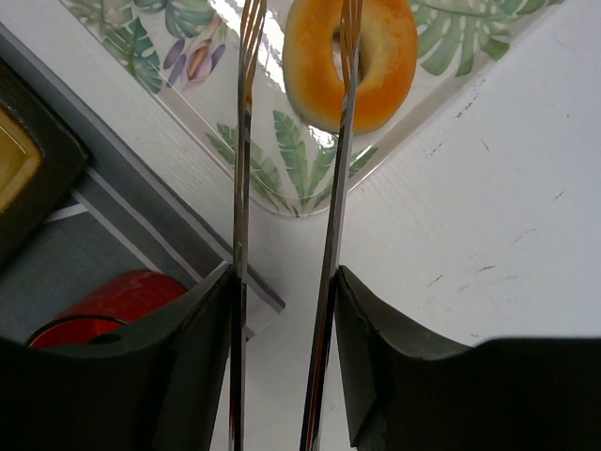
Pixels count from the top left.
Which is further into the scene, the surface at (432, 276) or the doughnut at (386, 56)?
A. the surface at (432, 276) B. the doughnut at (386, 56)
A.
